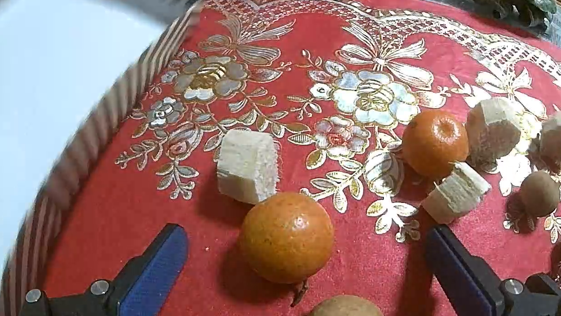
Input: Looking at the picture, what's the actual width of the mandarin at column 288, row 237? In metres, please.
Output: 0.032 m
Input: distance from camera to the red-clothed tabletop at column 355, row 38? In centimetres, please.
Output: 20.1 cm
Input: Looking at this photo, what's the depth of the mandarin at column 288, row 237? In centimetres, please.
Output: 8.4 cm
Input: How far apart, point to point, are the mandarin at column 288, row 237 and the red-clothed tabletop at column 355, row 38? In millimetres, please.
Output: 166 mm
